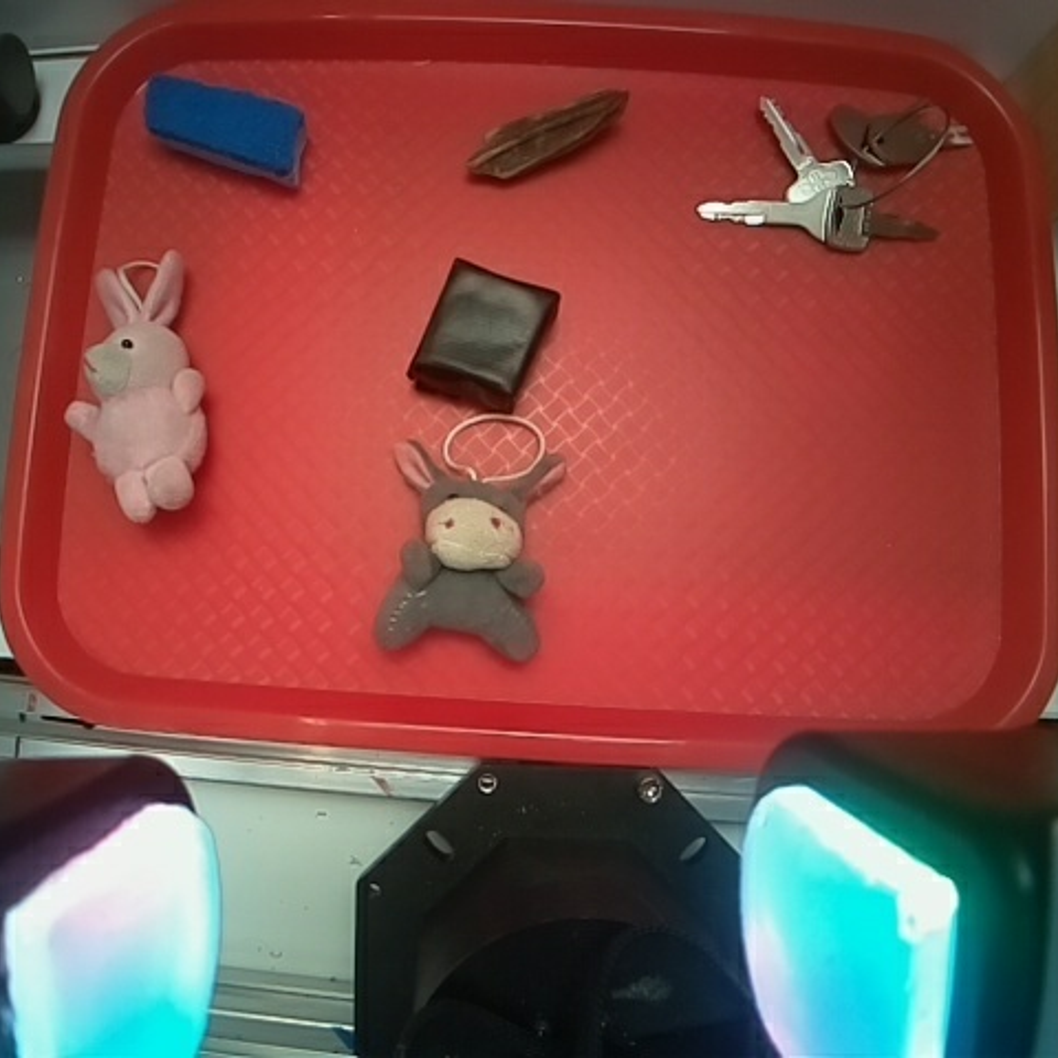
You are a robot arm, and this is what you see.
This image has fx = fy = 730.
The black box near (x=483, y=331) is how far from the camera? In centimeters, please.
Estimated at 27.5 cm.

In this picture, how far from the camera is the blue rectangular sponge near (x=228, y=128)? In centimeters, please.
About 29.5 cm from the camera.

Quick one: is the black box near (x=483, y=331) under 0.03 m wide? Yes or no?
no

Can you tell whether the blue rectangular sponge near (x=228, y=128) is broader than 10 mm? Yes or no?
yes

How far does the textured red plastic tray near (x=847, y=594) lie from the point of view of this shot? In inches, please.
Depth: 11.1 in.

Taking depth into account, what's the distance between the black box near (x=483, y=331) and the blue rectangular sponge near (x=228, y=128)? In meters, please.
The distance is about 0.142 m.

